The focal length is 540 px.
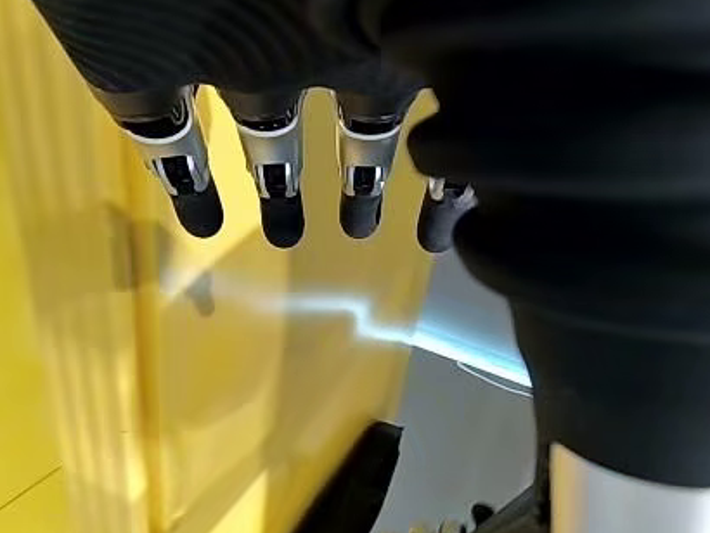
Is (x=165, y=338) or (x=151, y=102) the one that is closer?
(x=151, y=102)

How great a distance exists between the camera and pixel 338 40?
7.1 centimetres

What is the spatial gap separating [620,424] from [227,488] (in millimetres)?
256

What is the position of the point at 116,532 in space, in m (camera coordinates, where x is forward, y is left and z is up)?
(0.220, 0.106, -0.118)

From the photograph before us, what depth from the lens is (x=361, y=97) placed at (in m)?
0.127

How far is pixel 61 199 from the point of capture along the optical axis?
16.8cm

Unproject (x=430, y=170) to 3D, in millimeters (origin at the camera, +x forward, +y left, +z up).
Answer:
(70, -9, 11)

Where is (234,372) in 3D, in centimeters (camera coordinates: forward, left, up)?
(24.8, 5.7, -5.0)

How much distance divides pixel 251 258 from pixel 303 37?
0.529 ft

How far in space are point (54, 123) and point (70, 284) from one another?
0.051 m

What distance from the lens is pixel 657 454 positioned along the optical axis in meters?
0.063

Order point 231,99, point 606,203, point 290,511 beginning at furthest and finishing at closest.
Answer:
point 290,511
point 231,99
point 606,203

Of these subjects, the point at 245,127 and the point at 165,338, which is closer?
the point at 245,127

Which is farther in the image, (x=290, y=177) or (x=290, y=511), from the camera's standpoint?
(x=290, y=511)

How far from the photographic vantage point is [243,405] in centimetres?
26.8

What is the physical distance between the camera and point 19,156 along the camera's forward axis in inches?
6.72

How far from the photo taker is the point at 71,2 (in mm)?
76

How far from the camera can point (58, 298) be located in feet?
0.602

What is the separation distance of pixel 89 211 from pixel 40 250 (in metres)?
0.030

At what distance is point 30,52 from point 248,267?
10.7 centimetres

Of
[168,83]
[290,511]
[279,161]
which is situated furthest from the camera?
[290,511]

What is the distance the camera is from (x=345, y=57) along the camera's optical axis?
8.3 centimetres
